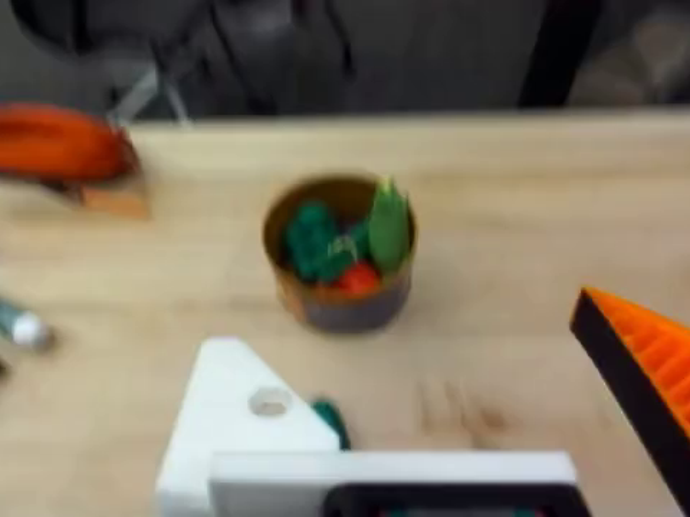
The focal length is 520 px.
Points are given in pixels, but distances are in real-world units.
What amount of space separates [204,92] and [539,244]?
1842 millimetres

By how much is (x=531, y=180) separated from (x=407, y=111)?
1.496m

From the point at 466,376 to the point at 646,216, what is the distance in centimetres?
28.0

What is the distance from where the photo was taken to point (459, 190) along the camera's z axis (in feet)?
1.972

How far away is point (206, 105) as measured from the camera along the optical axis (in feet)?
6.737

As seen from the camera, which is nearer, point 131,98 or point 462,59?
point 131,98

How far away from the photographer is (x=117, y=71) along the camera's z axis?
217.2 centimetres

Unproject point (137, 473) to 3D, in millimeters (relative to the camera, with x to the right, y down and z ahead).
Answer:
(-176, 182, 439)

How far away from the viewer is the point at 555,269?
1.763 ft

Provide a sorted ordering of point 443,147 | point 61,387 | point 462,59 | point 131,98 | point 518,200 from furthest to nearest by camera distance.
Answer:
point 462,59 > point 131,98 > point 443,147 > point 518,200 > point 61,387

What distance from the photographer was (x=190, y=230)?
0.580 metres

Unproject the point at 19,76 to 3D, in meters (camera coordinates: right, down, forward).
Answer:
(-1.381, -0.771, 2.201)

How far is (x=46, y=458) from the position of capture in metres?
0.448

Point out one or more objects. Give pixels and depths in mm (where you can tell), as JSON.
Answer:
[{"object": "bucket", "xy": [347, 310], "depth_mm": 456}, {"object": "bare white holder", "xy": [232, 417]}]

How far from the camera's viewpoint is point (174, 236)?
1.889ft

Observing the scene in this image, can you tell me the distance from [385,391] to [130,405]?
0.763ft

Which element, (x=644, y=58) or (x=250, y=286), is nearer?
(x=250, y=286)

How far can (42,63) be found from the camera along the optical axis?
2237mm
